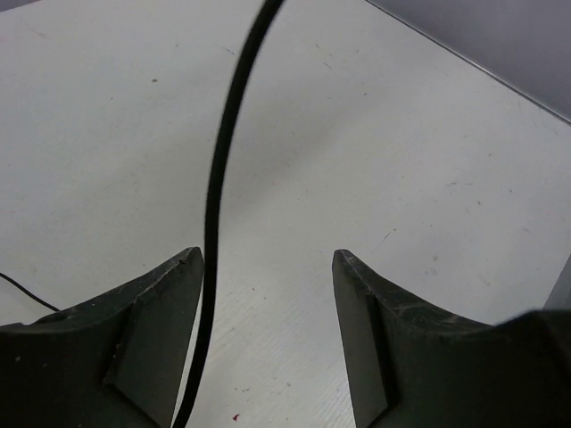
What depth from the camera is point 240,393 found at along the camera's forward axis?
26.9cm

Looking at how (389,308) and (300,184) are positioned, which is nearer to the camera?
(389,308)

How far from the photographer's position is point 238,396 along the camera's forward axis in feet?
0.88

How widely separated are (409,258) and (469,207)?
0.350 ft

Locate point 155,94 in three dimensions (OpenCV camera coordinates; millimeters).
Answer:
(-146, -146, 412)

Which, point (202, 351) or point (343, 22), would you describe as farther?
point (343, 22)

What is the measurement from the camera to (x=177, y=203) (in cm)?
34.3

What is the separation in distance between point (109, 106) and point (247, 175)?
0.590 feet

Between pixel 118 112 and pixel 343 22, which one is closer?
pixel 118 112

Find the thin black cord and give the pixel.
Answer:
(215,178)

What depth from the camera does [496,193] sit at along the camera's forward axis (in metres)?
0.41

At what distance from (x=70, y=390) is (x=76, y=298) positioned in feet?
0.86

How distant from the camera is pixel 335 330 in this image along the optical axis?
30.3 centimetres

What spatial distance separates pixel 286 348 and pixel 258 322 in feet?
0.10

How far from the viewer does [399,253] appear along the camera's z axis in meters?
0.35

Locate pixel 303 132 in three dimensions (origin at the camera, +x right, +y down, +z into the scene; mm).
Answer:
(29, -100, 413)

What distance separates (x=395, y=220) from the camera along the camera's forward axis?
1.205 feet

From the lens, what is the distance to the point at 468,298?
334mm
